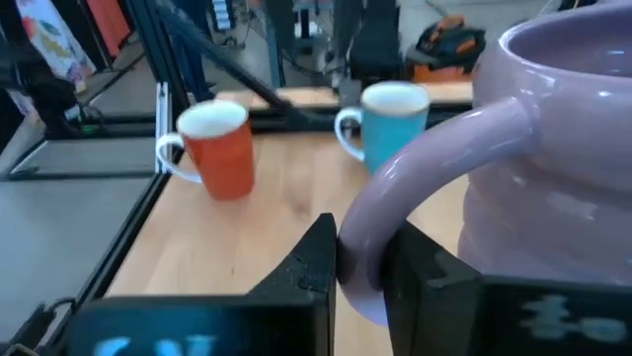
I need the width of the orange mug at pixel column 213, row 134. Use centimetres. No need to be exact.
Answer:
13
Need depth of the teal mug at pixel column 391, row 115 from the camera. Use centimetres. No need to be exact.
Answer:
41
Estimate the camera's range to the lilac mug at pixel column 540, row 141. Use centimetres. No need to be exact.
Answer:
7
